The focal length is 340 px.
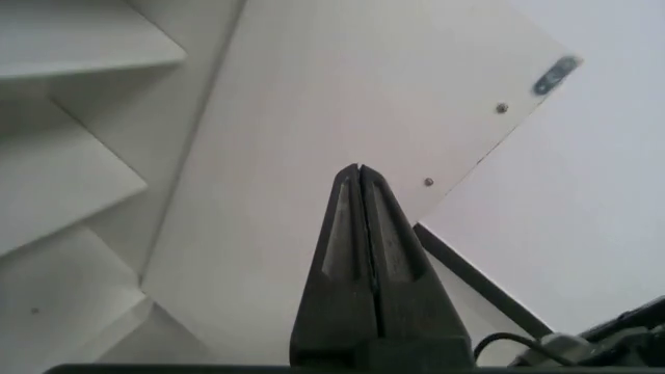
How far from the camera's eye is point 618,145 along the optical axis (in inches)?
23.37
